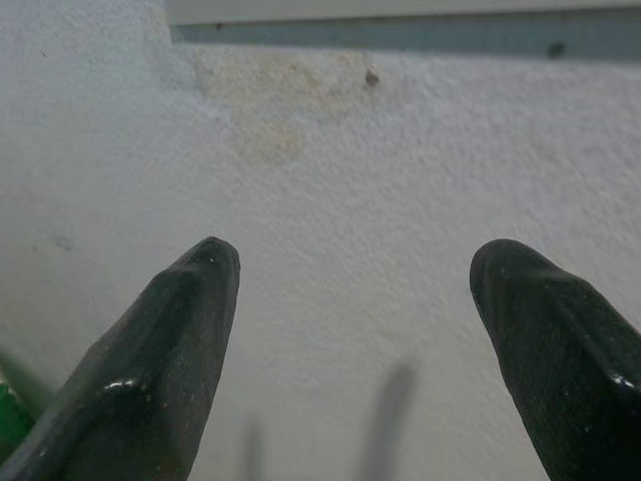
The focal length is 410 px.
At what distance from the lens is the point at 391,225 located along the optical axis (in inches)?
6.25

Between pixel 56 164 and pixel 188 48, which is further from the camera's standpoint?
pixel 56 164

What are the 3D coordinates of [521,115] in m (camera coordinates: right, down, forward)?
(0.058, -0.035, 0.117)

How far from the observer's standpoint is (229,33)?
159 mm

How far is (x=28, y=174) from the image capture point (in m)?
0.327

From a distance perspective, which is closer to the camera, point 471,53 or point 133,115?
point 471,53

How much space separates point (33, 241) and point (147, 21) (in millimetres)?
313

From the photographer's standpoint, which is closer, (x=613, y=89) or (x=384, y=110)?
(x=613, y=89)

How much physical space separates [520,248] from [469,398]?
4.38 inches

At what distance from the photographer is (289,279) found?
0.682ft

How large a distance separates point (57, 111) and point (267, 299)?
18.1cm

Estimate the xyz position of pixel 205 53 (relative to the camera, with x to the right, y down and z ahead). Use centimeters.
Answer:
(-4.8, -7.7, 17.0)

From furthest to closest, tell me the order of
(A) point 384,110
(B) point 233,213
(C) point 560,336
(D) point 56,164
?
(D) point 56,164
(B) point 233,213
(A) point 384,110
(C) point 560,336

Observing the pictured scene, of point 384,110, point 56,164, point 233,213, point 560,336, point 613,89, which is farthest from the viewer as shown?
point 56,164

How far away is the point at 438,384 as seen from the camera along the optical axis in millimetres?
184

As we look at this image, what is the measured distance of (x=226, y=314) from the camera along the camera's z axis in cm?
9.0

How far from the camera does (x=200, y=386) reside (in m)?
0.073

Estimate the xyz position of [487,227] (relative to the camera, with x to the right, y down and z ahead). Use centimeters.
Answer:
(5.7, -0.3, 13.8)

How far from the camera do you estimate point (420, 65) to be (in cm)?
12.6

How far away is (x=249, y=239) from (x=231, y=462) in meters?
0.269

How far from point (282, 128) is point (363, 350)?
0.114 metres

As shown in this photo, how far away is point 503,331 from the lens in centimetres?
8.6

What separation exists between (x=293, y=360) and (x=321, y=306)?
0.181 ft
